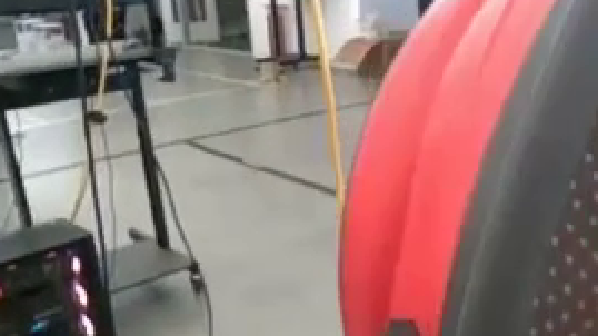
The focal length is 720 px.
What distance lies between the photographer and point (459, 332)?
0.249 feet

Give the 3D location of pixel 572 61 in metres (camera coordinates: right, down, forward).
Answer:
(0.029, -0.011, 0.075)

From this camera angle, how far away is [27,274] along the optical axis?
2371mm

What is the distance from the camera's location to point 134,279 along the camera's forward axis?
116.53 inches

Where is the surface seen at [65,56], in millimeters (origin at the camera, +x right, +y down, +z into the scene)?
(-816, -388, 2687)

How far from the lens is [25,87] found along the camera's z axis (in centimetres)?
268.0

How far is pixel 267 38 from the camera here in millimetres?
5689

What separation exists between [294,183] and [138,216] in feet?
3.510

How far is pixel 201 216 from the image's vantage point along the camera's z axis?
3.910 metres

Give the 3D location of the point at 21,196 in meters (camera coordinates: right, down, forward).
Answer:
(-1.037, 0.115, 2.834)

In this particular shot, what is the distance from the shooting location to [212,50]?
5.701 m

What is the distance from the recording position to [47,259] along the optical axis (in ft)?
7.883

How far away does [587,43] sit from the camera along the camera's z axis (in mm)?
74
